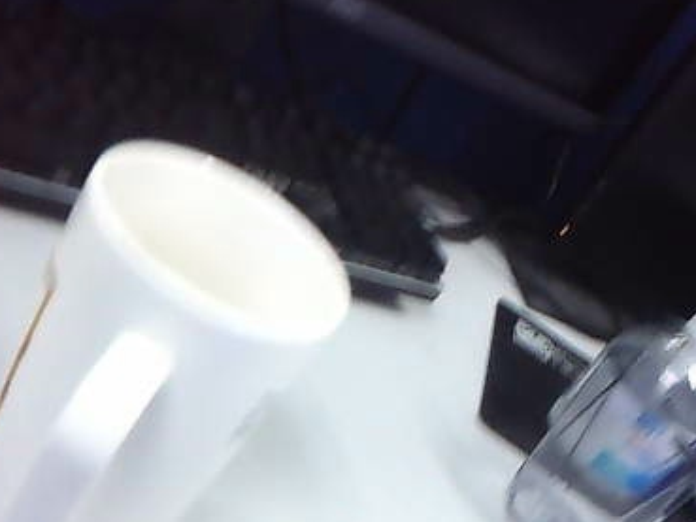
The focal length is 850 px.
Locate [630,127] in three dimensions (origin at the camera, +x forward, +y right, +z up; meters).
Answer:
(0.723, 0.241, 0.114)

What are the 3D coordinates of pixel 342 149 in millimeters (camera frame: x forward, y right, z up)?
(597, -4, 76)

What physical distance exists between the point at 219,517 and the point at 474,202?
54.6cm

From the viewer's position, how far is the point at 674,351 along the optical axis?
519mm

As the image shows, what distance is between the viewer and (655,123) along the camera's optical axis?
2.329 feet

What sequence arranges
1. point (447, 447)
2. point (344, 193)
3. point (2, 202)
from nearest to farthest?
point (2, 202) < point (447, 447) < point (344, 193)

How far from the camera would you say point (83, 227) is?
23.5 centimetres

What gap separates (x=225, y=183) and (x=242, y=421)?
7.7cm

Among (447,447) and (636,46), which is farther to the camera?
(636,46)

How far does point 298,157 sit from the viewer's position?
1.828 feet

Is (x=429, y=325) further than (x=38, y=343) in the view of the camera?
Yes

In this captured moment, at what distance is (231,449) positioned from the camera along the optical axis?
27.4 cm

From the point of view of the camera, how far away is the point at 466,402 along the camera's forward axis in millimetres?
525

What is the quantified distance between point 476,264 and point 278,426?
0.369m

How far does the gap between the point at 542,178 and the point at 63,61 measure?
0.485 metres

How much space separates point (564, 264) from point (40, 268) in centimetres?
50.9

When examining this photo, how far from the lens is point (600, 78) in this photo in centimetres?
70.3

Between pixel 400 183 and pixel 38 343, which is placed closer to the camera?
pixel 38 343

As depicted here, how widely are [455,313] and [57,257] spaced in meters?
0.412

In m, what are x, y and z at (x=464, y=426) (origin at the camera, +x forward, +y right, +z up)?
(0.502, 0.070, -0.099)

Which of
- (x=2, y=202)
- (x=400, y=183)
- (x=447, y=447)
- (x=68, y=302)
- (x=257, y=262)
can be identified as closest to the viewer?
(x=68, y=302)

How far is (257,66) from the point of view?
0.630m

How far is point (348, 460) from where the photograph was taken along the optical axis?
412 millimetres
